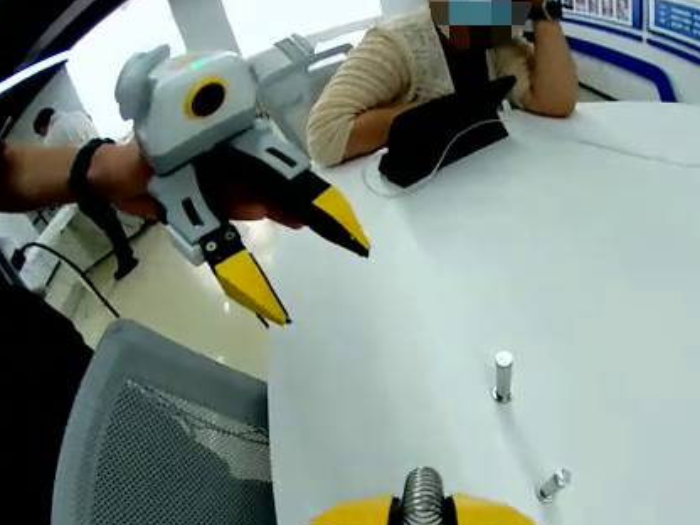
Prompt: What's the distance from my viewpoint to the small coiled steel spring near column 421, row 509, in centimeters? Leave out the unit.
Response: 9.1

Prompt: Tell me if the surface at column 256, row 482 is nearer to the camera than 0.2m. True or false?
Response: False

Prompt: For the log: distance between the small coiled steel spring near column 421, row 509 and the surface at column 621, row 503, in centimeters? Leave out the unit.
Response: 18.8

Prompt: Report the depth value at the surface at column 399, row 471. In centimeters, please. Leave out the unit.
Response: 22.6

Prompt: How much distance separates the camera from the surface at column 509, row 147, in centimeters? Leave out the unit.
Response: 51.4

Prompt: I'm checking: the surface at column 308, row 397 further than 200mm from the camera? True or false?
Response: True

